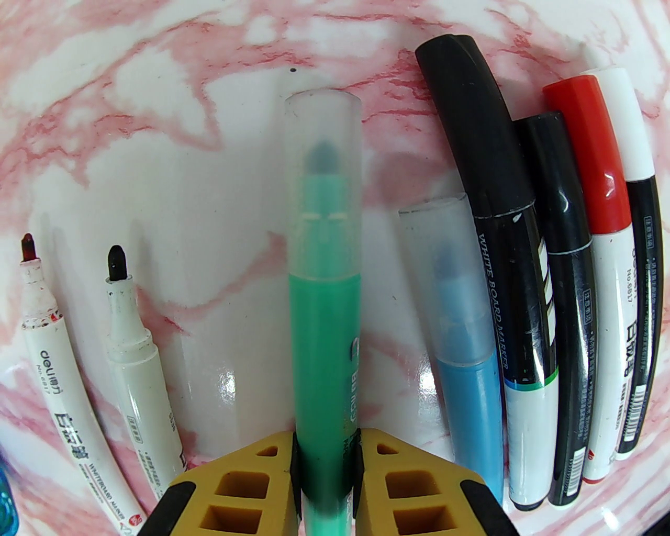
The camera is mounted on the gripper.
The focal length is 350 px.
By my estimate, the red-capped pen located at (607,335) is 7.1 cm from the camera.
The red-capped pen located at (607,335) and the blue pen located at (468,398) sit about 4.6 cm from each other.
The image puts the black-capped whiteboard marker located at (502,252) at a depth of 6.5 cm.
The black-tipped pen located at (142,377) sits 7.5 cm from the camera.
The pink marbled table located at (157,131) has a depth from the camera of 7.2 cm.
